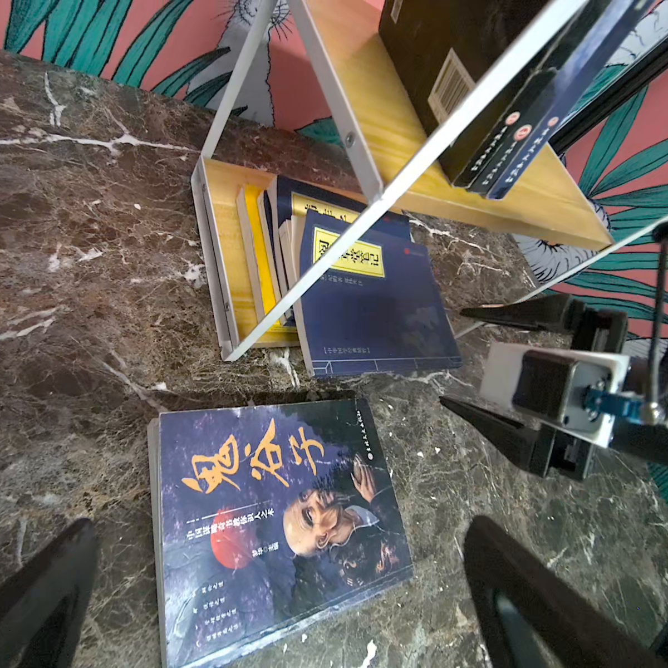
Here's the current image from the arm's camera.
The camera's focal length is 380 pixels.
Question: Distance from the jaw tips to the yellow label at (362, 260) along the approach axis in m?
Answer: 0.288 m ahead.

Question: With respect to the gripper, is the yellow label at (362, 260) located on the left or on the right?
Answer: I'm going with right.

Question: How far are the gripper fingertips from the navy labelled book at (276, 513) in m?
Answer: 0.207 m in a straight line.

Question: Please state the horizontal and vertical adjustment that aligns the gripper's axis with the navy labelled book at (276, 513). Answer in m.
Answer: You'd move 0.001 m to the right and 0.160 m down.

